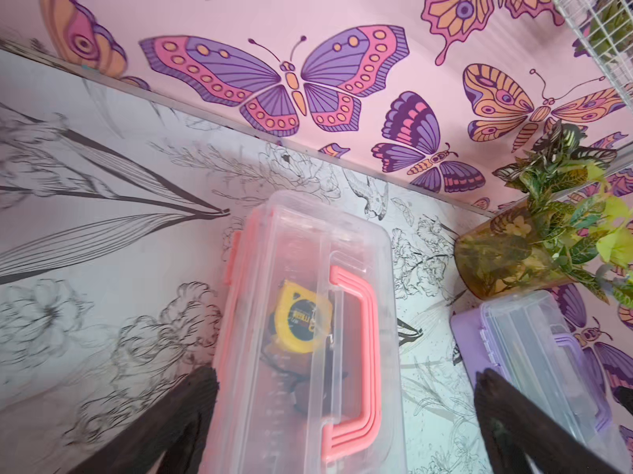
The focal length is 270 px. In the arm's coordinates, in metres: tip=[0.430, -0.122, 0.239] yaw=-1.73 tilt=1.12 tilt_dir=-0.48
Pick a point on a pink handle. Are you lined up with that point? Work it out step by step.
Pink handle: at (348, 437)
Going straight down, the gripper lands at: (221, 399)
Gap right in the picture ≈ 0.070 m
Gap up in the picture ≈ -0.024 m
Picture right, in the arm's axes = (cos(yaw), sin(yaw)) = (cos(-1.73), sin(-1.73)) = (-0.159, -0.987)
Picture up, in the arm's axes = (-sin(yaw), cos(yaw)) = (0.987, -0.159)
Move = gap right * picture right + gap up * picture up = 0.070 * (-0.159, -0.987) + (-0.024) * (0.987, -0.159) = (-0.035, -0.065) m
Goal = tip + move = (0.430, -0.122) + (-0.035, -0.065) = (0.395, -0.187) m
Length of the move = sqrt((-0.035)^2 + (-0.065)^2) = 0.074 m
Lined up (within 0.02 m)? 0.074 >= 0.02, so no
